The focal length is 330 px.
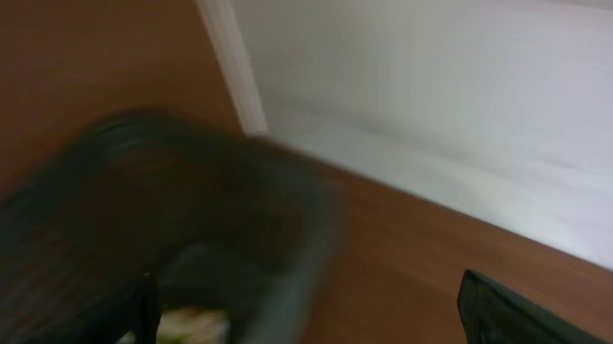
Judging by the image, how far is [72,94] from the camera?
42.7 centimetres

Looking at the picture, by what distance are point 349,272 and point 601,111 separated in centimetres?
38.8

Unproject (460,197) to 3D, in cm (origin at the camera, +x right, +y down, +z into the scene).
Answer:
(26.3, 4.4, 54.9)

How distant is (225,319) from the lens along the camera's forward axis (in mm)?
467

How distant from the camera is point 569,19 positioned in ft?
1.018

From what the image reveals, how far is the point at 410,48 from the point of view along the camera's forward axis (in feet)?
1.351

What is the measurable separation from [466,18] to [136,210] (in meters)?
0.511

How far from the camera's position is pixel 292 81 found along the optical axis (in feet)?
1.834

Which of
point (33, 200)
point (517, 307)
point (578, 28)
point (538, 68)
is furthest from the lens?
point (33, 200)

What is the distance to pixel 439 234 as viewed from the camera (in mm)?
555

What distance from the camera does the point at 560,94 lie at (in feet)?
1.174

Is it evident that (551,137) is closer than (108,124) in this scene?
Yes

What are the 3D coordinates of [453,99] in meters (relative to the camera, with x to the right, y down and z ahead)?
(0.196, -0.097, 0.429)

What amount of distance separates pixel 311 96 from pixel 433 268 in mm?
350

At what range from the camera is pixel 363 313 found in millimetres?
485

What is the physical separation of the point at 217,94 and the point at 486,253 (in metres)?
0.546

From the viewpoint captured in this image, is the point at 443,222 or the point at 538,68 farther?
the point at 443,222

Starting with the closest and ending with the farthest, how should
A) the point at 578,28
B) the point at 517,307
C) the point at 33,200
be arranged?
the point at 517,307, the point at 578,28, the point at 33,200

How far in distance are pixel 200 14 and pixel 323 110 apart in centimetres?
25.4

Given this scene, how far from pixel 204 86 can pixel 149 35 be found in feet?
0.401

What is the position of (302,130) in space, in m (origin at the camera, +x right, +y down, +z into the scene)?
(-0.006, -0.081, 0.637)

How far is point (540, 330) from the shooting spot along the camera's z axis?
64 millimetres

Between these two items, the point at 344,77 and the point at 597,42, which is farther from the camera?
the point at 344,77
